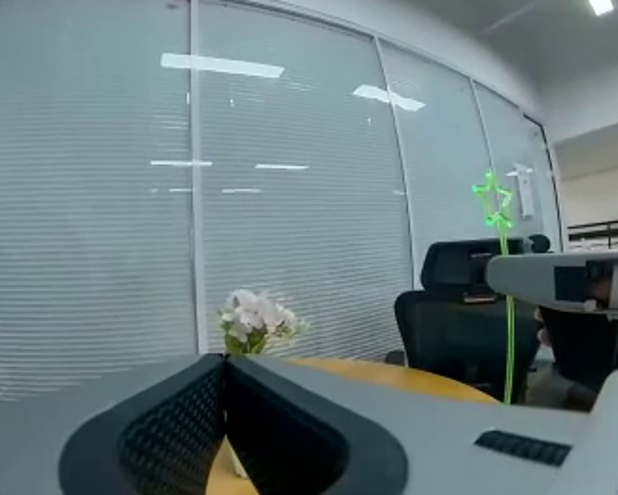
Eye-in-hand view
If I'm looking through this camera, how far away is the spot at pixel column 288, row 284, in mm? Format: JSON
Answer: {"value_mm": 1180}
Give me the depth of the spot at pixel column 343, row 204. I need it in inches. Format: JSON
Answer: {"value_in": 52.7}
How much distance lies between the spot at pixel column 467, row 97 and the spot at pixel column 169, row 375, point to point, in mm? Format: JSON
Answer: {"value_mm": 2728}
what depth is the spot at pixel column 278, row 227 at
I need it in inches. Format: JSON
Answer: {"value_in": 45.8}
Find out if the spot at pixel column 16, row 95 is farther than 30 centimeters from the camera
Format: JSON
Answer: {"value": true}
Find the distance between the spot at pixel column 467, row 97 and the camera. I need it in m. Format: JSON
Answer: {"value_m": 2.101}
